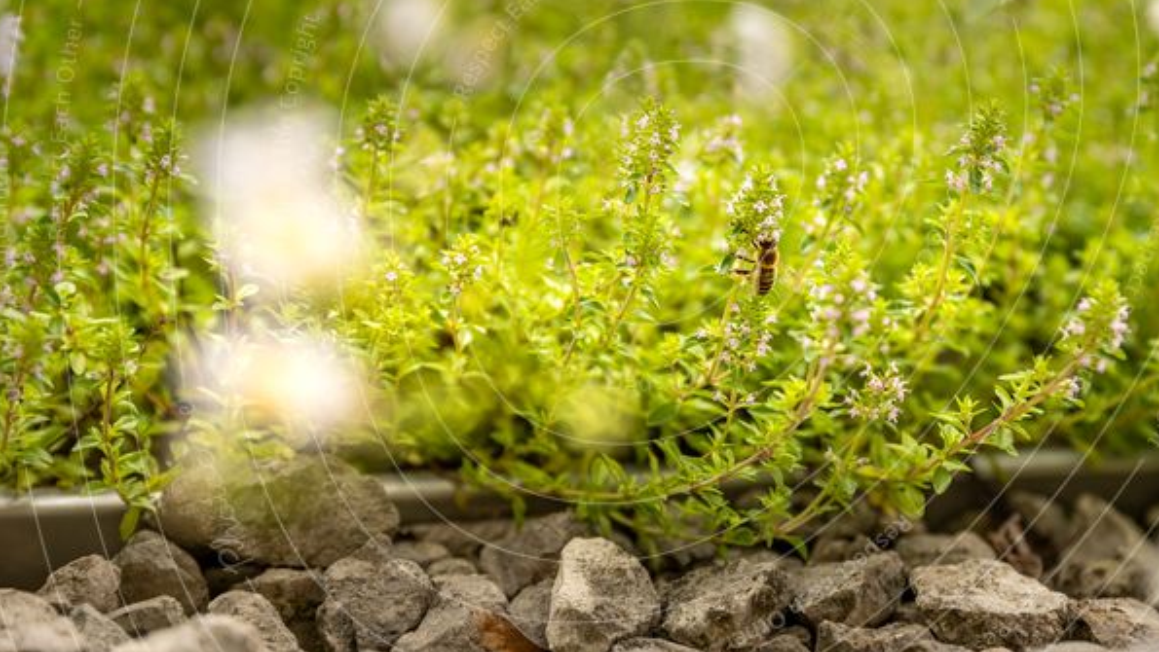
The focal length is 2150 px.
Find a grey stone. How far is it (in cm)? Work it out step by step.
Pixel: (277, 510)
Edge pixels: (160, 507), (398, 514)
Size in pixels = √((398 - 160)² + (514 - 507)²) = 238 px
True size ≈ 5.0 cm
Distance = focal length · true size / size in pixels = 2150 · 5.0 / 238 = 45.2 cm
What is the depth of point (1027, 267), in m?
0.501
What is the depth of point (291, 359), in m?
0.454
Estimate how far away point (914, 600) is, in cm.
44.7
